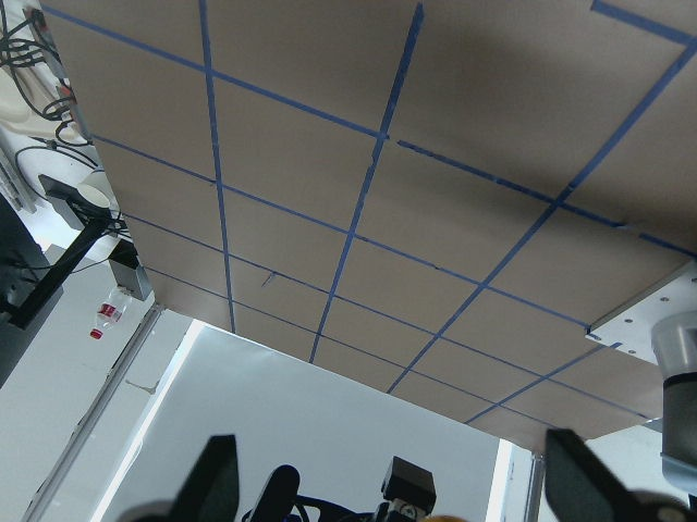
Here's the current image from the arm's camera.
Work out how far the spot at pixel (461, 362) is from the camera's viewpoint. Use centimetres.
112 centimetres.

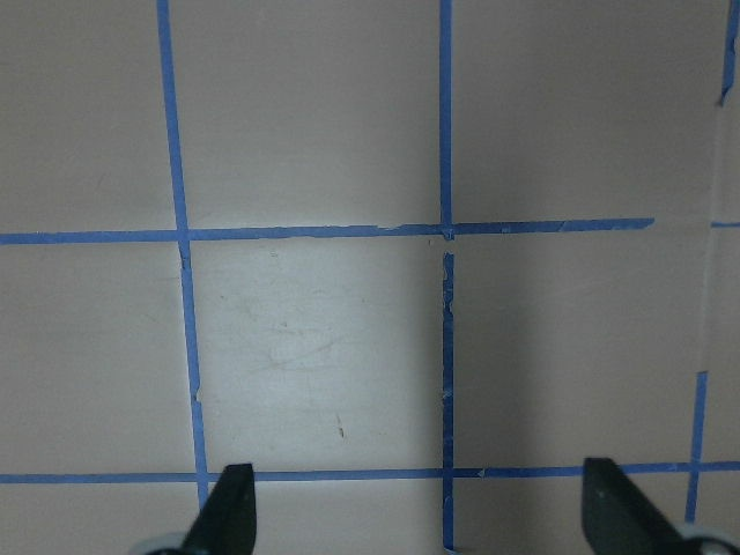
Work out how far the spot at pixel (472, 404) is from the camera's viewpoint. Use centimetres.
51 centimetres.

